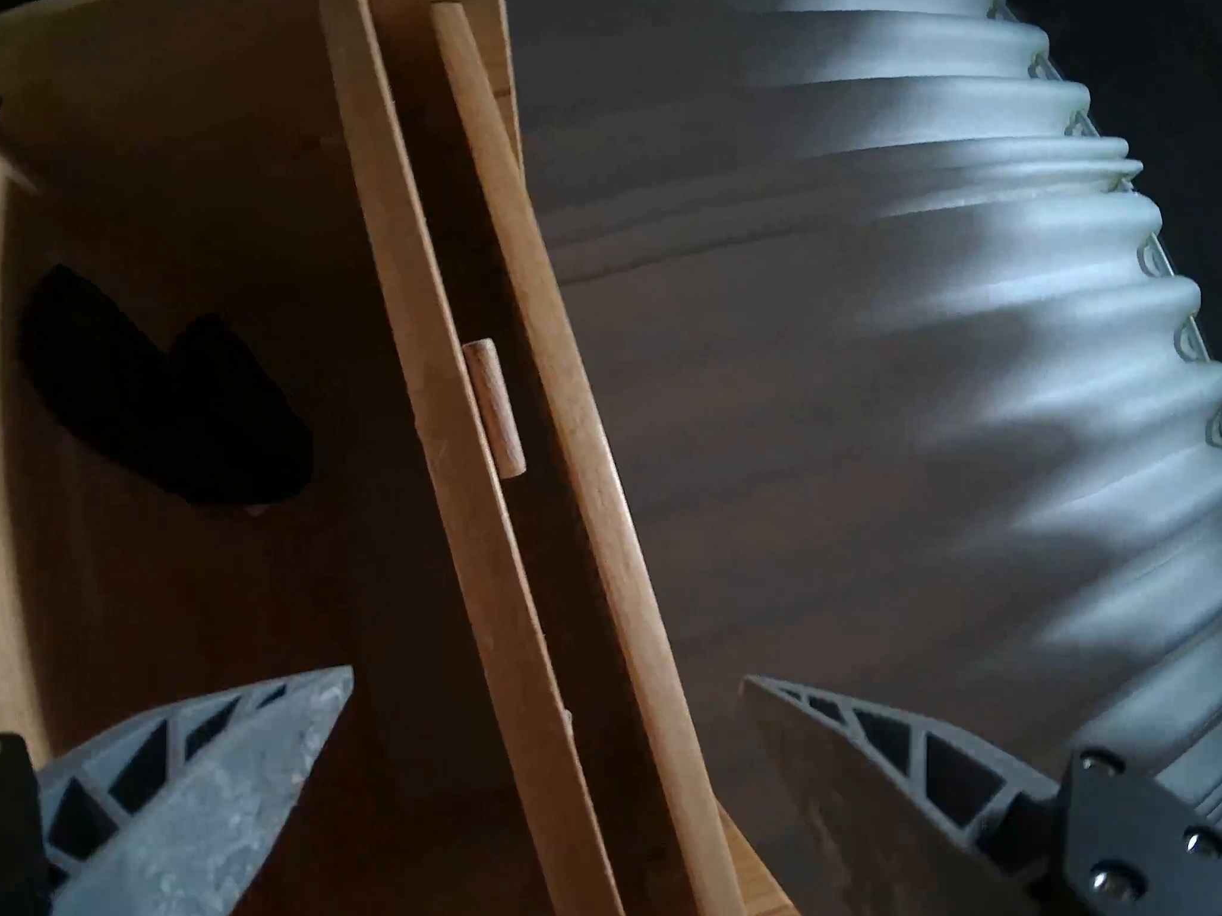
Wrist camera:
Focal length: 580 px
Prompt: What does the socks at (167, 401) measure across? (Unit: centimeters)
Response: 15.1 cm.

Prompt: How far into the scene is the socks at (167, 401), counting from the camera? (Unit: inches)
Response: 9.9 in.

